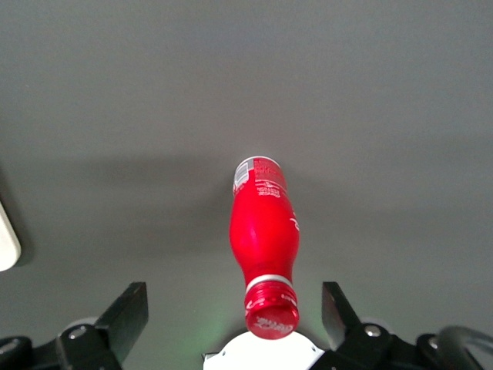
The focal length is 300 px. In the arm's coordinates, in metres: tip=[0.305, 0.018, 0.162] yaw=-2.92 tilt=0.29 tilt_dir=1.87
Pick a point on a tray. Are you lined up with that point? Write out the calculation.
Tray: at (7, 240)
Where the gripper would land: (233, 241)
Offset right in the picture ≈ -0.266 m
Offset up in the picture ≈ -0.076 m
Picture right, in the arm's axes = (cos(yaw), sin(yaw)) = (cos(-2.92), sin(-2.92)) = (-0.976, -0.220)
Picture up, in the arm's axes = (-sin(yaw), cos(yaw)) = (0.220, -0.976)
Move = offset right × picture right + offset up × picture up = -0.266 × (-0.976, -0.220) + (-0.076) × (0.220, -0.976) = (0.243, 0.133) m
Target = tip + move = (0.305, 0.018) + (0.243, 0.133) = (0.548, 0.151) m
Length of the move = √(0.243² + 0.133²) = 0.277 m
Lined up (within 0.02 m)? 0.277 ≥ 0.02, so no
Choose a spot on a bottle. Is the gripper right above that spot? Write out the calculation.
Bottle: at (264, 231)
Where the gripper would land: (233, 241)
Offset right in the picture ≈ 0.020 m
Offset up in the picture ≈ 0.011 m
Picture right, in the arm's axes = (cos(yaw), sin(yaw)) = (cos(-2.92), sin(-2.92)) = (-0.976, -0.220)
Picture up, in the arm's axes = (-sin(yaw), cos(yaw)) = (0.220, -0.976)
Move = offset right × picture right + offset up × picture up = 0.020 × (-0.976, -0.220) + 0.011 × (0.220, -0.976) = (-0.017, -0.015) m
Target = tip + move = (0.305, 0.018) + (-0.017, -0.015) = (0.288, 0.003) m
Length of the move = √((-0.017)² + (-0.015)²) = 0.023 m
Lined up (within 0.02 m)? 0.023 ≥ 0.02, so no
